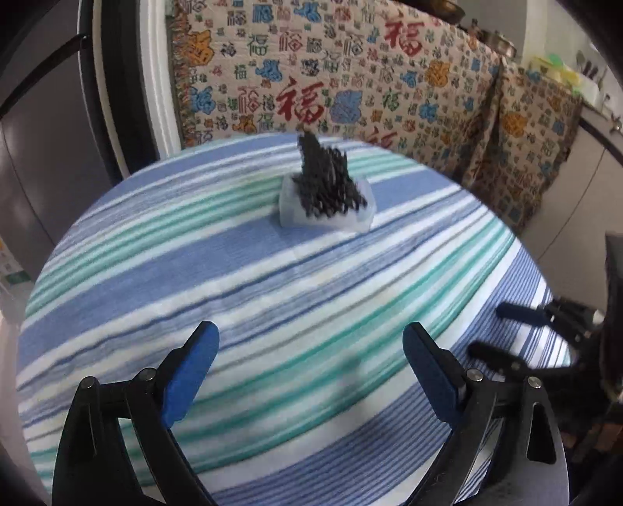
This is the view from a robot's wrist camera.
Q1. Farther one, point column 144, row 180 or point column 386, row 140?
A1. Point column 386, row 140 sits farther back.

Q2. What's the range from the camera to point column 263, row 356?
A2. Its depth is about 0.148 metres.

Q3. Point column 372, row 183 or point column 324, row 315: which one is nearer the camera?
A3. Pretty sure it's point column 324, row 315.

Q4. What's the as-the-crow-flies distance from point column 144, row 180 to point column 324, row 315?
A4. approx 0.313 metres

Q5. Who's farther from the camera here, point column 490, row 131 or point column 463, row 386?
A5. Point column 490, row 131 is further.

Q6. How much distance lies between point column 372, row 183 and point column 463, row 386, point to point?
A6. Straight line: 0.280 metres.

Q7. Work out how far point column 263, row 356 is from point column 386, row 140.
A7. roughly 0.685 metres

